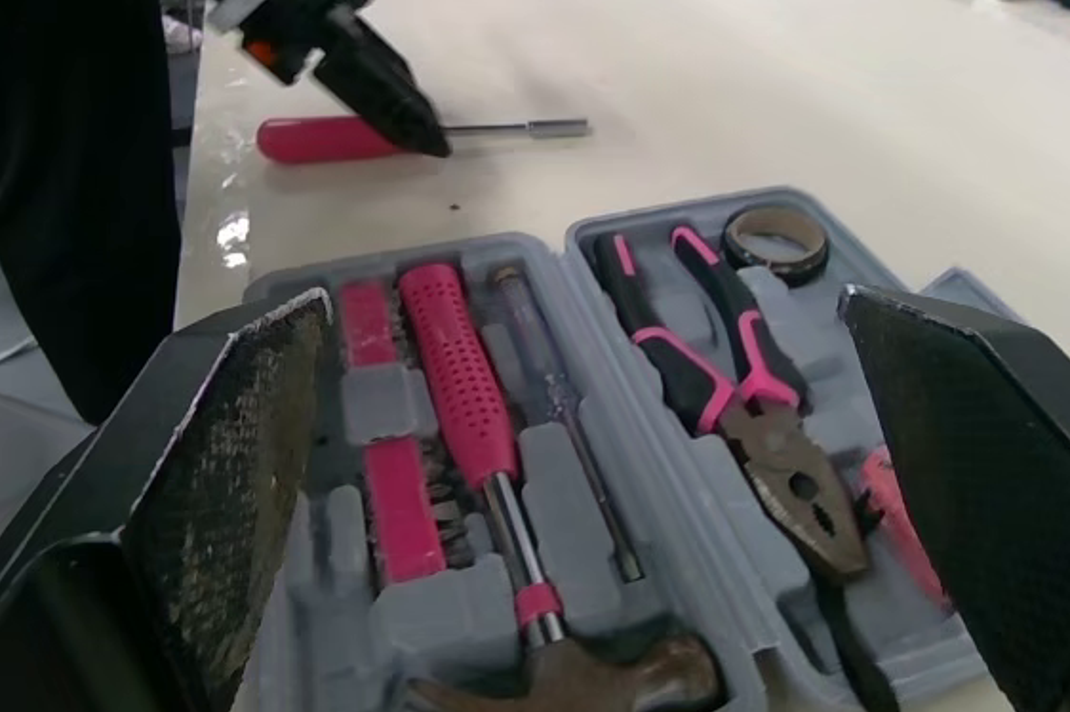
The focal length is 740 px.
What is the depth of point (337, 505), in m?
0.215
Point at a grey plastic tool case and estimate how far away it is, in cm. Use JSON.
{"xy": [337, 646], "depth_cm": 18.6}
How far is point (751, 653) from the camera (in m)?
0.181
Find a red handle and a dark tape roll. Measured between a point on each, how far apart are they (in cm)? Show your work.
Red handle: at (469, 404), depth ≈ 24.0 cm
Dark tape roll: at (787, 223), depth ≈ 31.8 cm
Offset across the image ≈ 14.7 cm
Depth offset = 31.8 − 24.0 = 7.8 cm
Total distance = √(offset across the image² + depth offset²) = √(14.7² + 7.8²) = 16.6 cm
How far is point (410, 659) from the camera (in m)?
0.185
